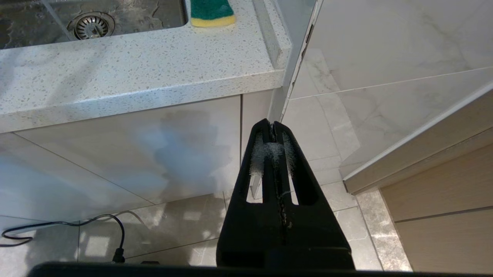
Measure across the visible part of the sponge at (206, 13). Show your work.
Real span ~ 5.8 cm
Edge pixels: (190, 13), (233, 13)
Span in the image = 233 - 190 = 43 px
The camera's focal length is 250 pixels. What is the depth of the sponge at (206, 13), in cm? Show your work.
Distance = focal length * real span / span in the image = 250 * 5.8 / 43 = 33.7 cm
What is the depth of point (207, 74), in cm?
30.7
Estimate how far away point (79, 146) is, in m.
0.420
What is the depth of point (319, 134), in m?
0.518
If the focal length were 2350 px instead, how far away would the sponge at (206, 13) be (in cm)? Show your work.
Distance = focal length * real span / span in the image = 2350 * 5.8 / 43 = 317.0 cm
